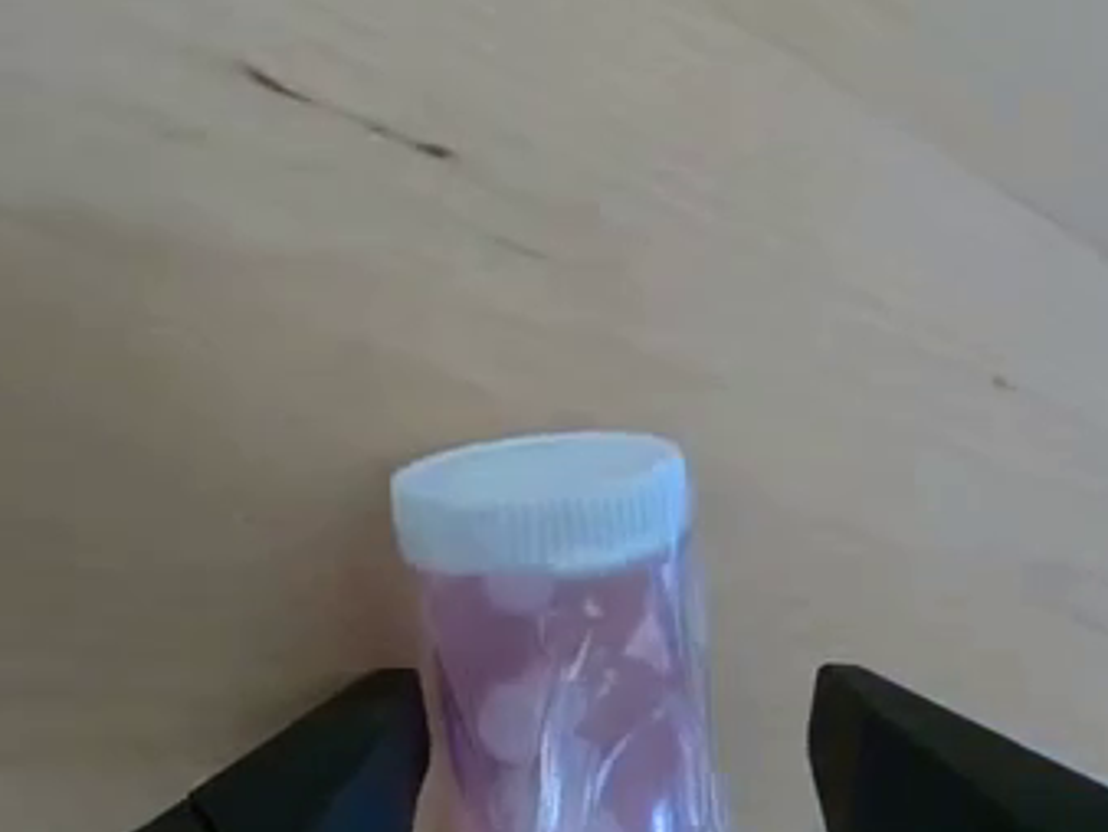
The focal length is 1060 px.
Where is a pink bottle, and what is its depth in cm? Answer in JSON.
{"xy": [542, 522], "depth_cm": 9.4}
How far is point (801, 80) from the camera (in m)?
0.11
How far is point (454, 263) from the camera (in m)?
0.10
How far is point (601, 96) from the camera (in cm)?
9.9
